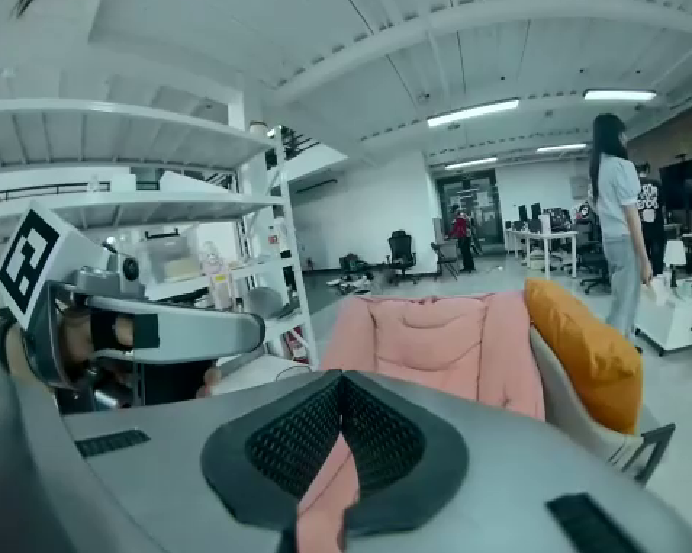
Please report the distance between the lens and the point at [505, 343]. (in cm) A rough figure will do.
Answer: around 50 cm
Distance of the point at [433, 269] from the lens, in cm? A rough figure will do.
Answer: around 438 cm
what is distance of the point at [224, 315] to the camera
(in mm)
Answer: around 114 mm
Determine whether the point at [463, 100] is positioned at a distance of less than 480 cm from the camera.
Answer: yes
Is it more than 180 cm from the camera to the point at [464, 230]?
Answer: yes
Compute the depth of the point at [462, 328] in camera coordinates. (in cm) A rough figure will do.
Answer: around 62 cm
